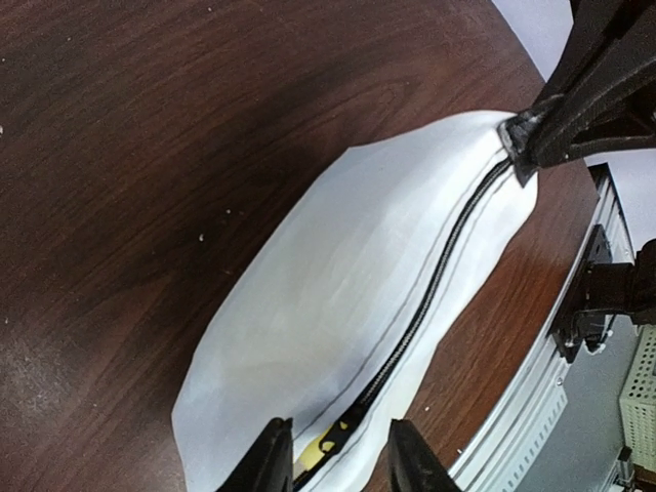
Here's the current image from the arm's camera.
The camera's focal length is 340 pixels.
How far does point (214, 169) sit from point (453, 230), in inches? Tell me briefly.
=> Just about 5.6 inches.
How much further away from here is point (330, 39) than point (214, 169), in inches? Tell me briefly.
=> Depth difference is 1.5 inches.
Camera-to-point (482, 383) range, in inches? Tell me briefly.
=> Its depth is about 10.8 inches.
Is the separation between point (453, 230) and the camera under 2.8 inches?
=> No
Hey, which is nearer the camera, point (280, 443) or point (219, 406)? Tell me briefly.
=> It looks like point (280, 443) is nearer.
